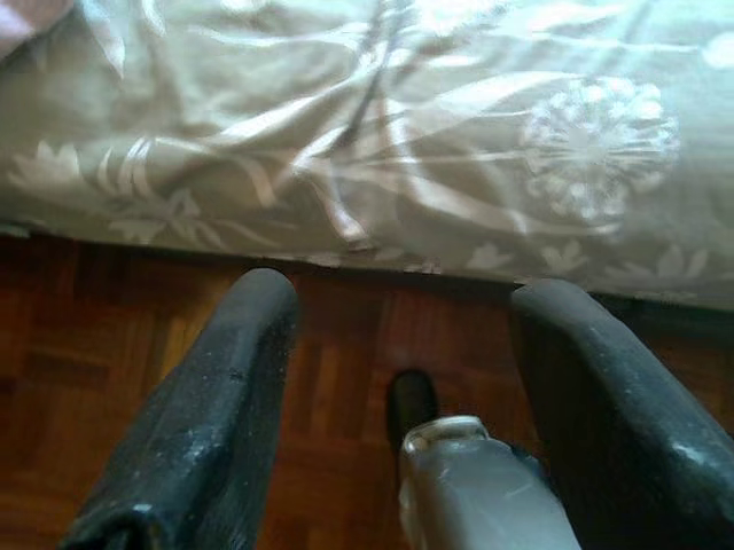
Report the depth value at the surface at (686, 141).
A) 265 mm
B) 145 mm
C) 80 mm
A)
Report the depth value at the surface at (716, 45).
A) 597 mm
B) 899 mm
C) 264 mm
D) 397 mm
C)
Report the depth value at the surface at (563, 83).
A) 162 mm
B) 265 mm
B)
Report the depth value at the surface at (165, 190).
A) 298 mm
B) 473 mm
A)
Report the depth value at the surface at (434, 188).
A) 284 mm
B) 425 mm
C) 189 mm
A)
